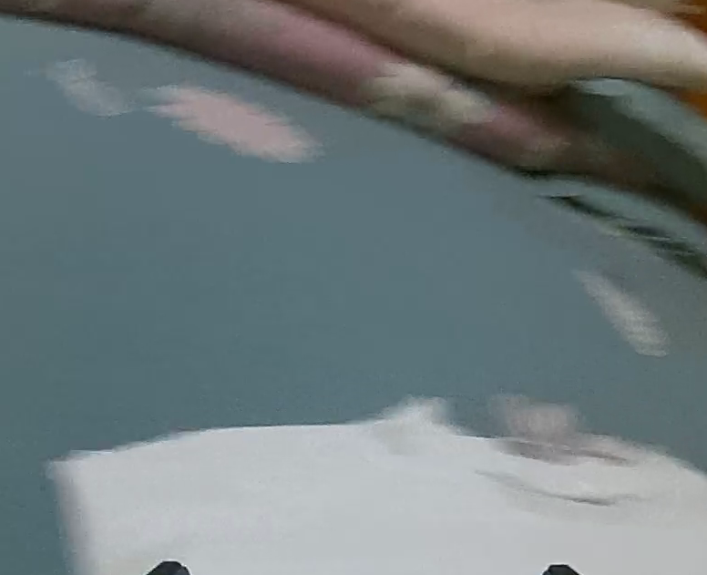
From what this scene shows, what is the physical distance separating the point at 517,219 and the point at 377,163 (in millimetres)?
174

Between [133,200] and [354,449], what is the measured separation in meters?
0.21

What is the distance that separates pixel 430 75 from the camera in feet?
2.83

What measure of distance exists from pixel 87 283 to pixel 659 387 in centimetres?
43.2

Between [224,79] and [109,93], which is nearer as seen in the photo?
[109,93]

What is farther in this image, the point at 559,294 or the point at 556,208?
the point at 556,208

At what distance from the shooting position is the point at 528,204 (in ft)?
2.67

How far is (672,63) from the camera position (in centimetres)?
88.2

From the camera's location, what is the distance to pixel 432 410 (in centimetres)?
33.0

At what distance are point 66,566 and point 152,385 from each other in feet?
0.31

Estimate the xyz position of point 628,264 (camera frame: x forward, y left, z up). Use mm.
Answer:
(796, -338, 37)

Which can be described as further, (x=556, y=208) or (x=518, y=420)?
(x=556, y=208)

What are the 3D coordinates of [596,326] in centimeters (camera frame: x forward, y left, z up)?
(55.3, -20.6, -2.9)

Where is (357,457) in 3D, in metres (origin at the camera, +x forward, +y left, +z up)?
(0.276, -0.002, -0.070)

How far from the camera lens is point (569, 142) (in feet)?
3.14

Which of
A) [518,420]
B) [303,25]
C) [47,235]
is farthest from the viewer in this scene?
[303,25]

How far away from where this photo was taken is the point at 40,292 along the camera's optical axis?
0.919 ft

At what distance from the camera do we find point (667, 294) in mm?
781

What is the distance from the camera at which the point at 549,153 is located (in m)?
0.95

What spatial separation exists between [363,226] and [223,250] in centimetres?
14.8

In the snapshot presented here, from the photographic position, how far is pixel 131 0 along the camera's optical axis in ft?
2.32

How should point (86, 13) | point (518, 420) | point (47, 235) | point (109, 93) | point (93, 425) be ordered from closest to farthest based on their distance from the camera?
point (93, 425) < point (47, 235) < point (518, 420) < point (109, 93) < point (86, 13)

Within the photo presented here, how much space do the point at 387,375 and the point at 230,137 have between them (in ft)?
0.95
